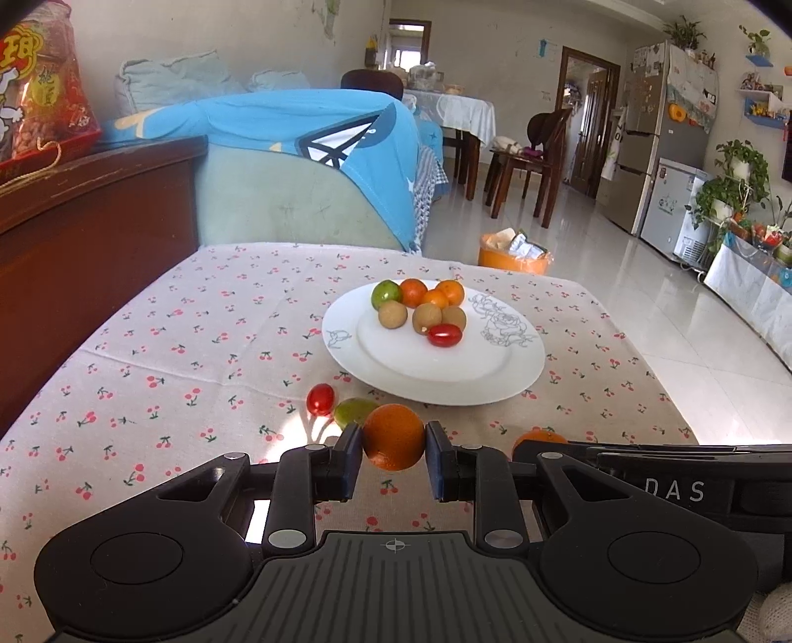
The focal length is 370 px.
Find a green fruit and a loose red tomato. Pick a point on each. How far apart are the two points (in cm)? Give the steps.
Green fruit: pixel (354, 412), depth ≈ 23.6 cm
Loose red tomato: pixel (321, 399), depth ≈ 24.9 cm
Difference across the image ≈ 2.6 cm
Depth difference = 24.9 - 23.6 = 1.3 cm
Straight-line distance = √(difference across the image² + depth difference²) = √(2.6² + 1.3²) = 2.9 cm
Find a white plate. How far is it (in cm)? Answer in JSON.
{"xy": [446, 376], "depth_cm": 29.5}
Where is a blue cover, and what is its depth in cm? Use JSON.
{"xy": [307, 149], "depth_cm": 43.1}
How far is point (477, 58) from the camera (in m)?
3.46
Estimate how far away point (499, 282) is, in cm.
48.3
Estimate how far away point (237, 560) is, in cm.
5.2
